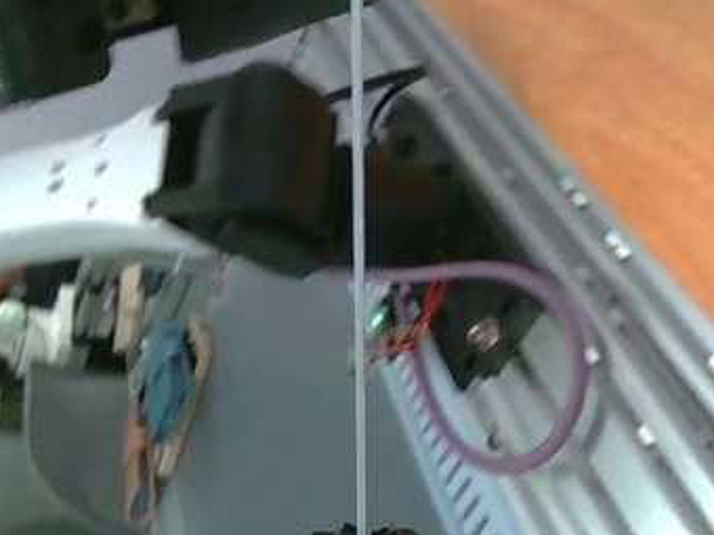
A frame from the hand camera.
Find out if the point at (227, 307) is farther than 200 cm from the camera

No

Of the two, the point at (164, 378) and the point at (421, 82), which is closest to the camera? Tell me briefly.

the point at (421, 82)

How far is the point at (164, 378) located from the point at (227, 307), in cm? Tell me briefly.

That's roughly 9.5 cm.

So how far away from us is the point at (521, 378) in this picture, in cm? Tell me briefly.

The point at (521, 378) sits about 37.0 cm away.

distance camera the point at (72, 269)
(Unit: cm) Tell me briefly.

Estimated at 139.8 cm.

Looking at this photo, what's the depth of the point at (488, 187), in cm? Tell me briefly.

I'd estimate 41.8 cm.

